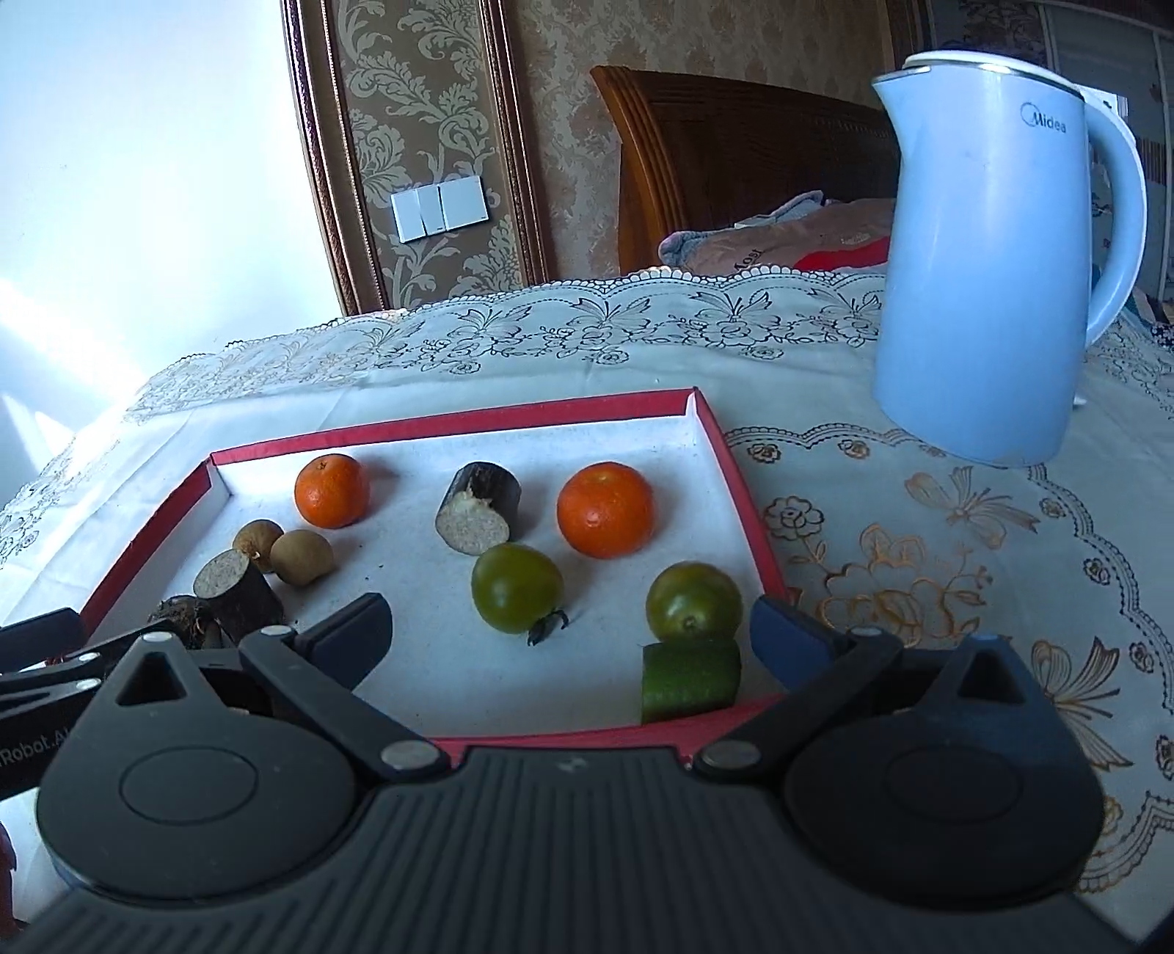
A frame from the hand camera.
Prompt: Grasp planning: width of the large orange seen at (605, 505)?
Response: 4.1 cm.

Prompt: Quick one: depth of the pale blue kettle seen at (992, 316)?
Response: 22.0 cm.

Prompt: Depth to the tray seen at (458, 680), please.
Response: 19.1 cm.

